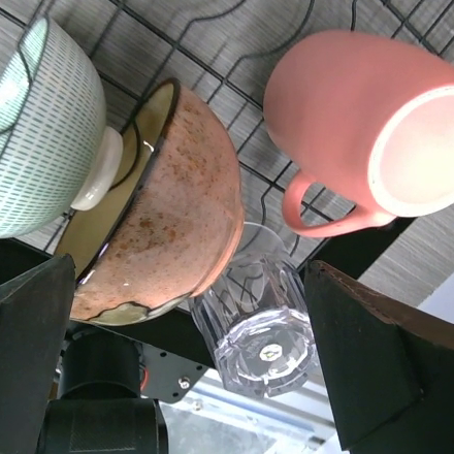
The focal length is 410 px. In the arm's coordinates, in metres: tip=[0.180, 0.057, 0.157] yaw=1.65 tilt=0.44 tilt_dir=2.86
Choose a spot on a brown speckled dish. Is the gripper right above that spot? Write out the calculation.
Brown speckled dish: pixel (176, 221)
Spot straight below the gripper: (184, 250)
Error right in the image ≈ -0.003 m
Error up in the image ≈ 0.012 m
Image right, in the arm's axes = (cos(yaw), sin(yaw)) = (cos(1.65), sin(1.65)) = (-0.079, 0.997)
Image up, in the arm's axes = (-sin(yaw), cos(yaw)) = (-0.997, -0.079)
Move = error right × image right + error up × image up = -0.003 × (-0.079, 0.997) + 0.012 × (-0.997, -0.079) = (-0.012, -0.004) m
New position = tip + move = (0.180, 0.057) + (-0.012, -0.004) = (0.168, 0.053) m
Distance to move = √((-0.012)² + (-0.004)²) = 0.013 m
Lined up (within 0.02 m)? 0.013 < 0.02, so yes
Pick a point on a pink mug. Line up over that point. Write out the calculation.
Pink mug: pixel (378, 121)
Spot straight below the gripper: (184, 250)
Error right in the image ≈ 0.078 m
Error up in the image ≈ 0.046 m
Image right, in the arm's axes = (cos(yaw), sin(yaw)) = (cos(1.65), sin(1.65)) = (-0.079, 0.997)
Image up, in the arm's axes = (-sin(yaw), cos(yaw)) = (-0.997, -0.079)
Move = error right × image right + error up × image up = 0.078 × (-0.079, 0.997) + 0.046 × (-0.997, -0.079) = (-0.052, 0.074) m
New position = tip + move = (0.180, 0.057) + (-0.052, 0.074) = (0.128, 0.131) m
Distance to move = √((-0.052)² + 0.074²) = 0.090 m
Lined up before moving (within 0.02 m)? 0.090 ≥ 0.02, so no
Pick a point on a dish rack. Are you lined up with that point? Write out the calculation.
Dish rack: pixel (216, 30)
Spot straight below the gripper: (184, 250)
Error right in the image ≈ 0.038 m
Error up in the image ≈ 0.074 m
Image right, in the arm's axes = (cos(yaw), sin(yaw)) = (cos(1.65), sin(1.65)) = (-0.079, 0.997)
Image up, in the arm's axes = (-sin(yaw), cos(yaw)) = (-0.997, -0.079)
Move = error right × image right + error up × image up = 0.038 × (-0.079, 0.997) + 0.074 × (-0.997, -0.079) = (-0.077, 0.032) m
New position = tip + move = (0.180, 0.057) + (-0.077, 0.032) = (0.103, 0.089) m
Distance to move = √((-0.077)² + 0.032²) = 0.083 m
Lined up (within 0.02 m)? 0.083 ≥ 0.02, so no
